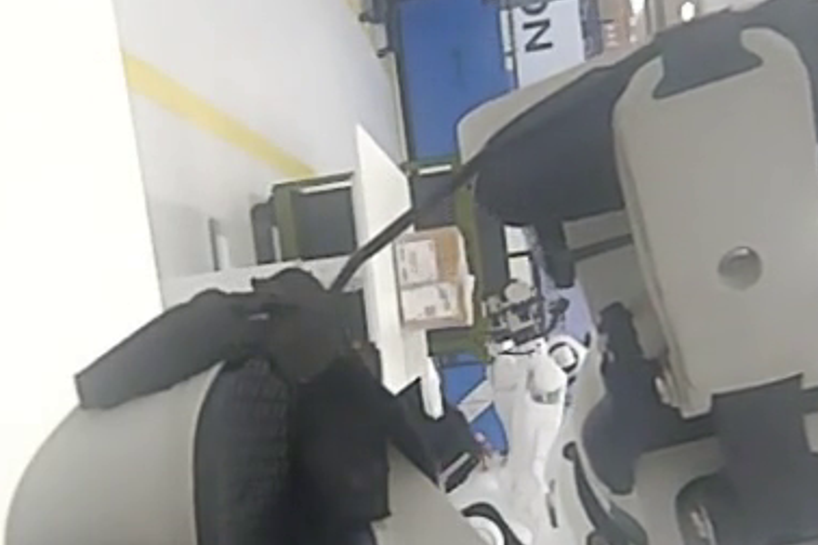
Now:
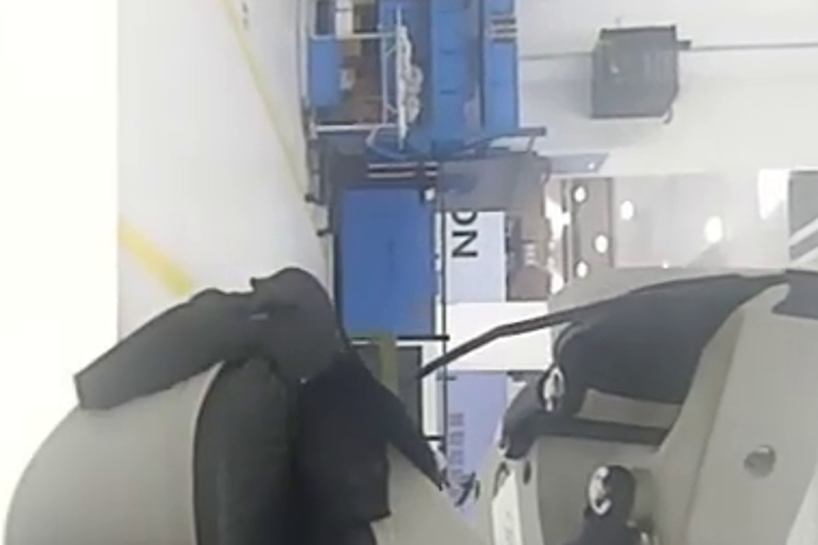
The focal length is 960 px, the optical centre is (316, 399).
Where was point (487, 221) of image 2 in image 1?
[560, 8]
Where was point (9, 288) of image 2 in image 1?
[31, 250]
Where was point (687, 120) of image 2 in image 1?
out of view
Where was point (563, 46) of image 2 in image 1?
out of view
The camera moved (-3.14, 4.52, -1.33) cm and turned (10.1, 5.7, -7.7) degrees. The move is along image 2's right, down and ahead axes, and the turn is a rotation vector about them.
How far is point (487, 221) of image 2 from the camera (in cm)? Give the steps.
In image 1: (560, 8)
Lens distortion: small
Without the rotation = (560, 8) rotated by (-10.1, -5.7, 7.7) degrees = (486, 226)
Shift in y = 226 - 221 = 5 px, too small to triangulate
Depth by eye ≈ 657.1 cm
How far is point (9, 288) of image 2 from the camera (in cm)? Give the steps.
In image 1: (31, 250)
Lens distortion: small
Without the rotation = (31, 250) rotated by (-10.1, -5.7, 7.7) degrees = (-59, 374)
Shift in y = 374 - 288 = 86 px
Pixels from centre = 374 - 399 = -25 px
Depth = (focal length * move down - pixels from centre * move ahead) / shift = (960 * 4.52 - (-25) * (-1.33)) / 86 = (4339.2 - 33.25) / 86 = 4305.95 / 86 = 50.1 cm
